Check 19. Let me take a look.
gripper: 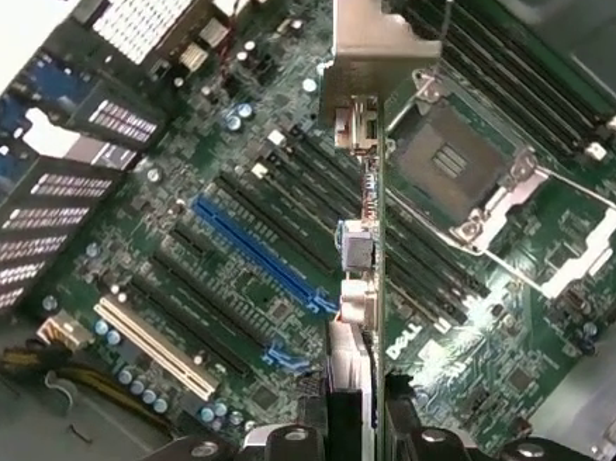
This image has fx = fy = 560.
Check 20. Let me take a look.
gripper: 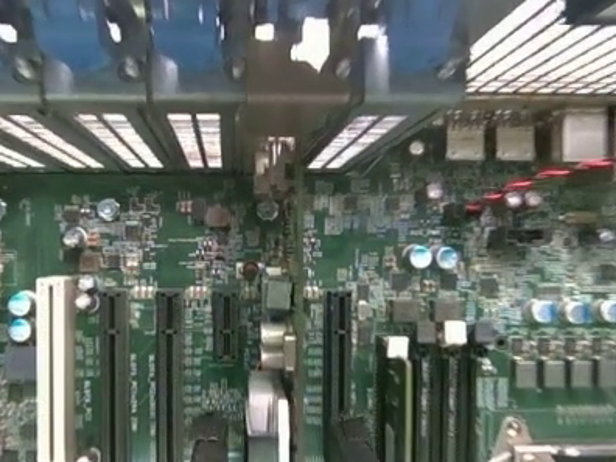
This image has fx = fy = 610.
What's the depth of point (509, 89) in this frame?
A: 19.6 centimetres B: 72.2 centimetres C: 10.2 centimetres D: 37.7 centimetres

A

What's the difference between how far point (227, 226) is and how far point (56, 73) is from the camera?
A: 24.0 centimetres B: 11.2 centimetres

B

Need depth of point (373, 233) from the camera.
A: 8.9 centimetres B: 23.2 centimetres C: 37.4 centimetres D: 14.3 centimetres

B

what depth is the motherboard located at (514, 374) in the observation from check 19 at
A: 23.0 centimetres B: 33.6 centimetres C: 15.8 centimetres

B

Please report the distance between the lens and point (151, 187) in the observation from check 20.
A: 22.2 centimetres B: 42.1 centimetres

A

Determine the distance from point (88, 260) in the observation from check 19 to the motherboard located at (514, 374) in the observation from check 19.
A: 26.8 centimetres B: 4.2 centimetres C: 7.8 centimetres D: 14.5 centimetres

A

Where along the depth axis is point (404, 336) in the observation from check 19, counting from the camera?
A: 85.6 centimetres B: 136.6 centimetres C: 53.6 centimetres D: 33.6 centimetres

D

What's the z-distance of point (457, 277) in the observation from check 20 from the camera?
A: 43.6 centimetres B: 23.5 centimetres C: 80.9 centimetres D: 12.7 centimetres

B

